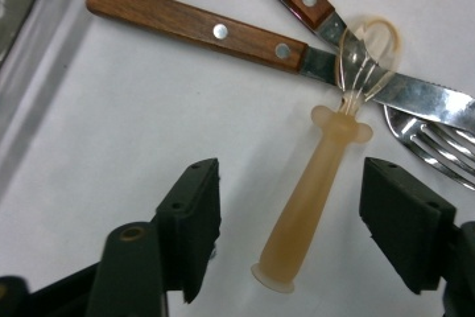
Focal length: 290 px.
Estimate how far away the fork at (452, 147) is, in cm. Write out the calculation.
Physical size: about 2.1 cm
Edges: (439, 171), (462, 131)
Apparent size = sqrt((462 - 439)^2 + (171 - 131)^2) = 46 px
Depth = focal length * physical size / apparent size = 290 * 2.1 / 46 = 13.2 cm
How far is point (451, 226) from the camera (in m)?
0.069
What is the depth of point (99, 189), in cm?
13.4
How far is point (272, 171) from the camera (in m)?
0.133
